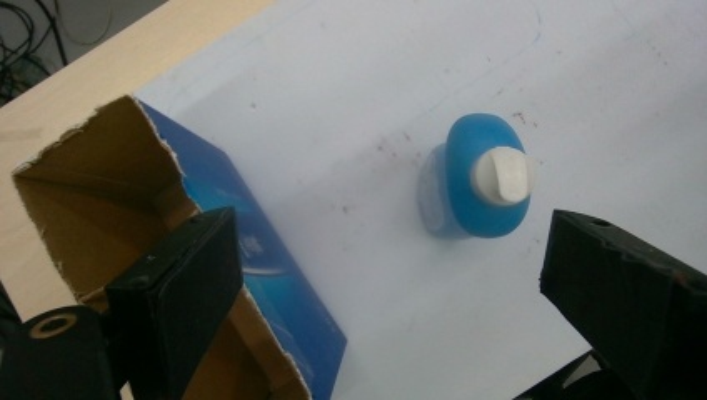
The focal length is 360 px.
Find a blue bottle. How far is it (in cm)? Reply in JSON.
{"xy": [482, 189], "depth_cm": 20.0}
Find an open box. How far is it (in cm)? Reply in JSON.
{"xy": [110, 204], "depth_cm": 32.1}
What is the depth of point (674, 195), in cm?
37.7
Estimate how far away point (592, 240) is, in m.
0.079
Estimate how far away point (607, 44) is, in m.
0.392
